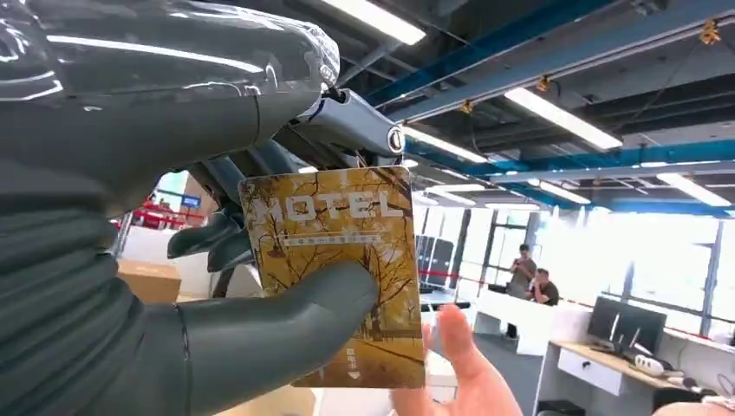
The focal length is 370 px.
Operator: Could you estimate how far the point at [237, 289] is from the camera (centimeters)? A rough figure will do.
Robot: 124 cm
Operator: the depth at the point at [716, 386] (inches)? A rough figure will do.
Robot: 66 in
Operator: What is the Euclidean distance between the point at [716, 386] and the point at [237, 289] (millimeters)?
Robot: 2144 mm
